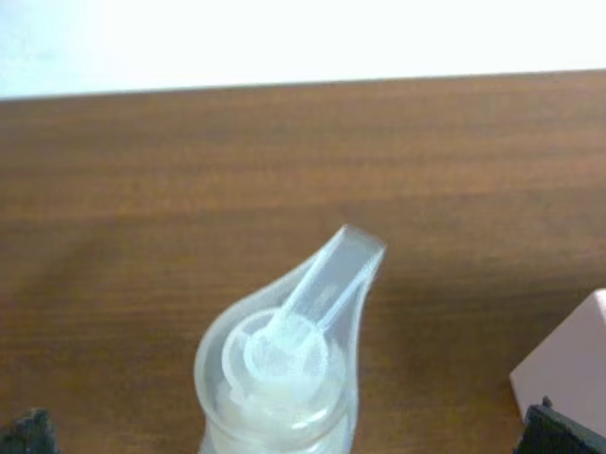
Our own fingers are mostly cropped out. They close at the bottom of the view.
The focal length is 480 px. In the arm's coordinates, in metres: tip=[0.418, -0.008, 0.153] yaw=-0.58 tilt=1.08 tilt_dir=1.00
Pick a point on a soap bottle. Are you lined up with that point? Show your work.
Soap bottle: at (247, 387)
Going straight down, the gripper lands at: (287, 434)
Gap right in the image ~ -0.008 m
Gap up in the image ~ 0.009 m
Image right, in the arm's axes = (cos(yaw), sin(yaw)) = (cos(-0.58), sin(-0.58)) = (0.836, -0.548)
Image up, in the arm's axes = (-sin(yaw), cos(yaw)) = (0.548, 0.836)
Move = gap right * image right + gap up * image up = -0.008 * (0.836, -0.548) + 0.009 * (0.548, 0.836) = (-0.002, 0.012) m
New position = tip + move = (0.418, -0.008) + (-0.002, 0.012) = (0.416, 0.004) m
Length of the move = sqrt((-0.002)**2 + 0.012**2) = 0.012 m
Lined up (within 0.02 m)? 0.012 < 0.02, so yes
